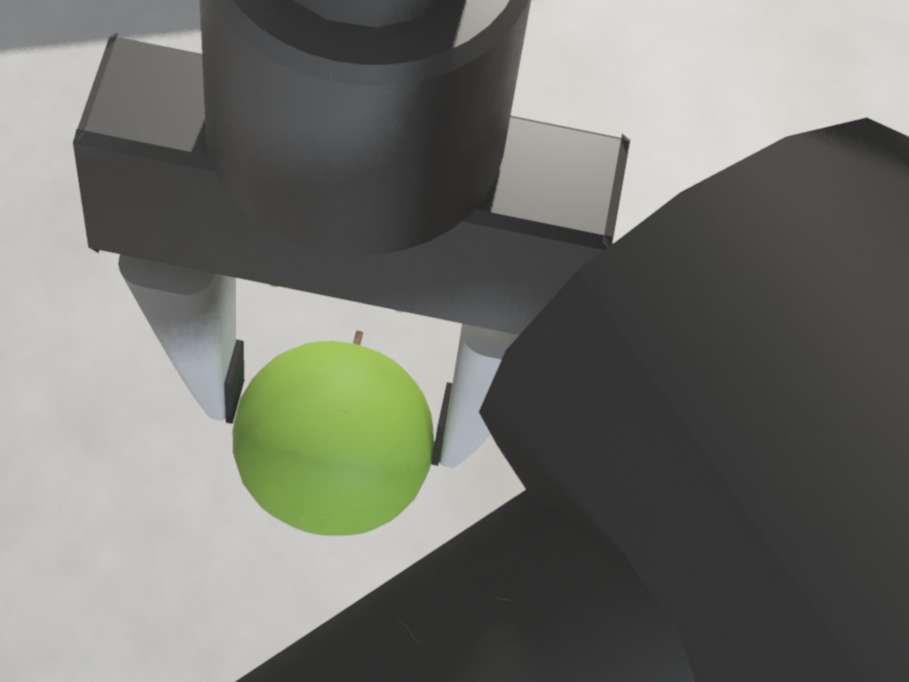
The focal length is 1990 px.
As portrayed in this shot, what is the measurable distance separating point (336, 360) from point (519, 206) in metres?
0.136

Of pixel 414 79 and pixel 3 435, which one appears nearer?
pixel 414 79

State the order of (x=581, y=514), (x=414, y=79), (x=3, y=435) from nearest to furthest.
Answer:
(x=581, y=514) < (x=414, y=79) < (x=3, y=435)

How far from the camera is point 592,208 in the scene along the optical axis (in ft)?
1.582

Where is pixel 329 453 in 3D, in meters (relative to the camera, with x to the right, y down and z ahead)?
(-0.037, 0.033, 0.589)

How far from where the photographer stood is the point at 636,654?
14.21 inches

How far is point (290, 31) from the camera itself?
0.411 m

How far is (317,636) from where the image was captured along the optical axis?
0.410m

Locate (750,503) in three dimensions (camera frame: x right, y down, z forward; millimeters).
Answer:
(51, 28, 344)

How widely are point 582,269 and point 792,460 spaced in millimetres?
53

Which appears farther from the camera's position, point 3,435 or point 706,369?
point 3,435

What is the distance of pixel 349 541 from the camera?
0.974m

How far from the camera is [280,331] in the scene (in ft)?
3.355

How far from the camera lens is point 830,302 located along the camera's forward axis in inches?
13.80

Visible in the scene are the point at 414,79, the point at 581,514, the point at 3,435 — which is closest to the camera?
the point at 581,514

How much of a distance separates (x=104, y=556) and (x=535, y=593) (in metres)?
0.627

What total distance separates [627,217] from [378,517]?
47.8cm

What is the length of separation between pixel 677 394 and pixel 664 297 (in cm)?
1.8

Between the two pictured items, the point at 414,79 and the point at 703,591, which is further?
the point at 414,79

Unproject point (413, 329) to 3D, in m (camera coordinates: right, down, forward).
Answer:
(-0.021, -0.006, 1.024)

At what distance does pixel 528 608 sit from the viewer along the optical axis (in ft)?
1.220

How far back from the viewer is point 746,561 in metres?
0.345

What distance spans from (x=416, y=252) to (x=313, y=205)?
0.051m
